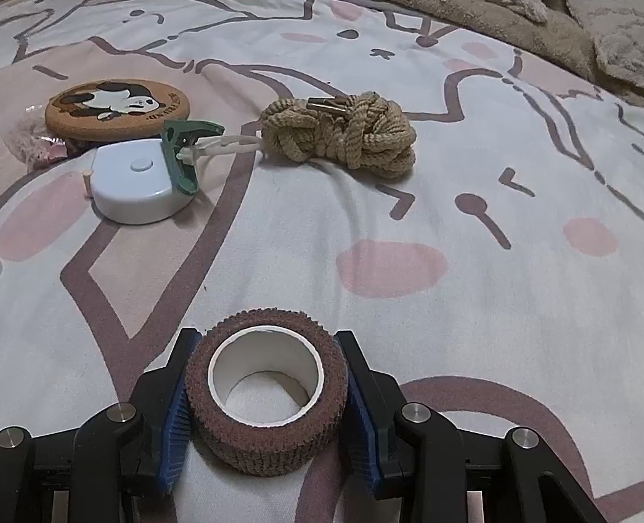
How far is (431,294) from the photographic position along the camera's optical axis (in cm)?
13.7

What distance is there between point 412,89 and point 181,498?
291 mm

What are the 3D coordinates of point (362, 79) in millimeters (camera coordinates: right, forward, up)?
(35, 274, 141)

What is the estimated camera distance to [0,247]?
123 millimetres

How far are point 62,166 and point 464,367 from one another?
0.212m

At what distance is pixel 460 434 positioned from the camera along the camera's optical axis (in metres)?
0.075

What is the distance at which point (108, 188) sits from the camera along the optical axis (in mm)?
144

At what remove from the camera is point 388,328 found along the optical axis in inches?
4.93

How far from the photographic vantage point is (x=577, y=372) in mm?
116

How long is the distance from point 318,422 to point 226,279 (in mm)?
68

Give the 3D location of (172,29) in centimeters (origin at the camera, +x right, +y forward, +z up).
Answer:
(-15.0, 32.5, 24.6)

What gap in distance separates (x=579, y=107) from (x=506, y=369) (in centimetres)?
35.0

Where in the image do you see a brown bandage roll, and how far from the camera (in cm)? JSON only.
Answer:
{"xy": [267, 406], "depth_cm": 10.2}

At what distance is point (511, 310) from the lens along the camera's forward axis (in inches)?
5.28

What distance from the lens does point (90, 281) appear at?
4.83 inches

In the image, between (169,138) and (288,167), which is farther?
(288,167)

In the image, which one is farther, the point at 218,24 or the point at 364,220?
the point at 218,24

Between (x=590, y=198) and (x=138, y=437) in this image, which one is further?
(x=590, y=198)

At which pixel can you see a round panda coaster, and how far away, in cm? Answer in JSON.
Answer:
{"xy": [117, 106], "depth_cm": 19.5}

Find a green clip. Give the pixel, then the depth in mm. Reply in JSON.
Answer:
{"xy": [185, 154], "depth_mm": 147}
